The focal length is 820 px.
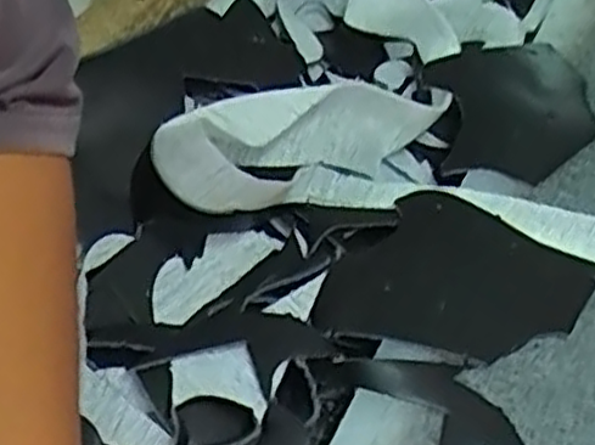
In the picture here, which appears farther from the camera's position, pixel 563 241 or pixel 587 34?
pixel 587 34

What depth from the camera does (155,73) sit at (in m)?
0.447

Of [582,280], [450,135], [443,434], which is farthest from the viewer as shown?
[450,135]

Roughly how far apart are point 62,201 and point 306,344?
126mm

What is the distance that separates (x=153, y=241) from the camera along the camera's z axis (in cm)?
39.9

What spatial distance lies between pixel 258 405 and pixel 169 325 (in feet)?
0.215

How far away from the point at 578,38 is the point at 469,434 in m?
0.310

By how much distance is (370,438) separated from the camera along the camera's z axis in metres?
0.329

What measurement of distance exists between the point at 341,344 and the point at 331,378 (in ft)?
0.067

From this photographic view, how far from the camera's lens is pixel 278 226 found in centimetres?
43.9

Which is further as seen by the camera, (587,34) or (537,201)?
(587,34)

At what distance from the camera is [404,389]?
345mm

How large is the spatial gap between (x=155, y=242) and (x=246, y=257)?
47 millimetres

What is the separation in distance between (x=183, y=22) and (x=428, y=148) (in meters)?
0.161

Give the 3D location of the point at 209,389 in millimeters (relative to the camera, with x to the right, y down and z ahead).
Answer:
(-37, 70, 342)

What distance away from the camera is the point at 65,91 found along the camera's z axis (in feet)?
1.022

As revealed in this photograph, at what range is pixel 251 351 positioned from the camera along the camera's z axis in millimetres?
356

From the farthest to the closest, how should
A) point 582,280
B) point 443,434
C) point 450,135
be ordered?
point 450,135 > point 582,280 > point 443,434

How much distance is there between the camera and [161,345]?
14.18 inches

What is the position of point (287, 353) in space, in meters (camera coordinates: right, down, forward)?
(-0.004, 0.058, 0.362)

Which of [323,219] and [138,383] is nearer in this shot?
[138,383]

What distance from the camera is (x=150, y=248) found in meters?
0.399

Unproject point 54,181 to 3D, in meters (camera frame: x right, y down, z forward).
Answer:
(-0.090, -0.015, 0.303)
